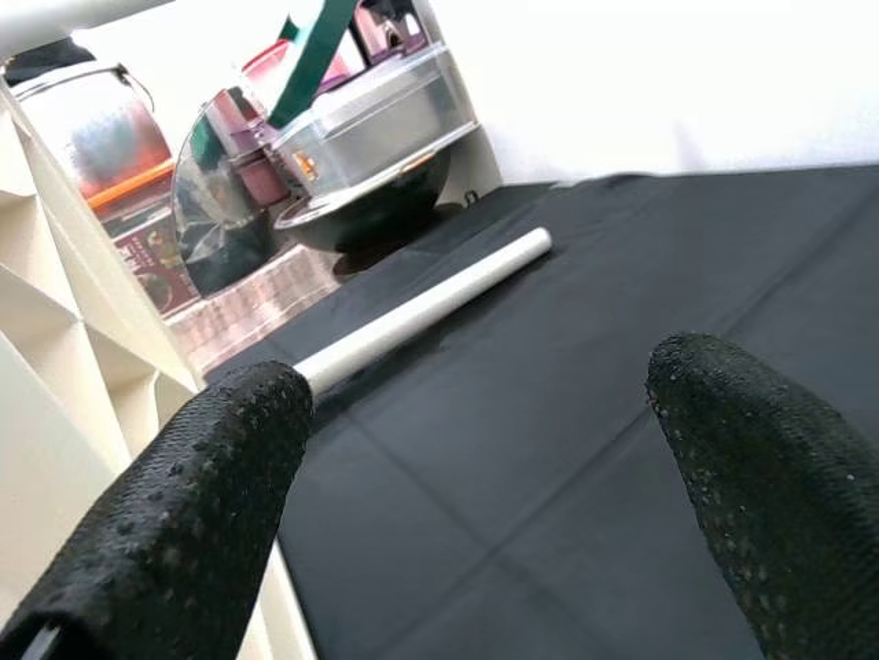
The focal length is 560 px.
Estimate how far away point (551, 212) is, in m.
0.718
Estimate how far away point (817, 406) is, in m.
0.071
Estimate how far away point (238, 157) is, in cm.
129.8
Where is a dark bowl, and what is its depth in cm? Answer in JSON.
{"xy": [392, 212], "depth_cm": 98.8}
